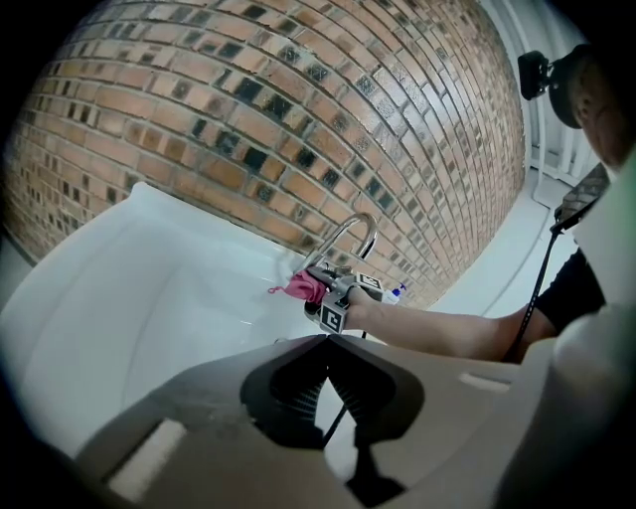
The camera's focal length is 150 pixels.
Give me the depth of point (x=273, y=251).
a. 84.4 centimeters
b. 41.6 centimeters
b. 41.6 centimeters
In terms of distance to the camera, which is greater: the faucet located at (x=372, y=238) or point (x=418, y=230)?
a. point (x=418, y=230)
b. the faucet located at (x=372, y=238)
a. point (x=418, y=230)
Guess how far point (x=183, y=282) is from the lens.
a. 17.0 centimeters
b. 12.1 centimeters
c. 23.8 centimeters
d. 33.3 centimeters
c. 23.8 centimeters
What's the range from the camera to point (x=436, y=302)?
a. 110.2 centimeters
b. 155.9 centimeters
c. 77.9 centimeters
a. 110.2 centimeters
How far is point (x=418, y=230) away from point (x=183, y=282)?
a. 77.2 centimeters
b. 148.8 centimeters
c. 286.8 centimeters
a. 77.2 centimeters
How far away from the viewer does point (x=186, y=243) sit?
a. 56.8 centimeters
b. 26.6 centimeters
b. 26.6 centimeters
